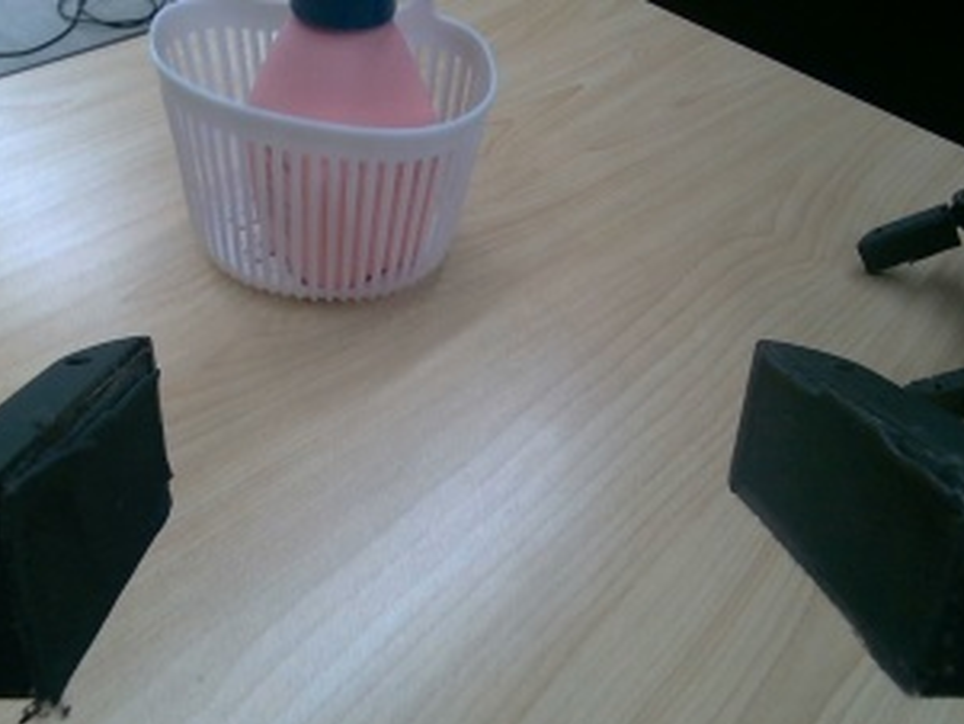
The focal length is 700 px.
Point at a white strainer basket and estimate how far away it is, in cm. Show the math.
Position in the image: (325, 200)
Edge pixels: (177, 150), (475, 150)
Apparent size = 475 - 177 = 298 px
Actual size ≈ 11.8 cm
Distance = focal length × actual size / apparent size = 700 × 11.8 / 298 = 27.7 cm
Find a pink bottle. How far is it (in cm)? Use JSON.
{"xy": [337, 75], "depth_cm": 24.6}
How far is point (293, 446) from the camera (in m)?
0.270
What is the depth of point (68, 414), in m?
0.078
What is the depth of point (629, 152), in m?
0.413
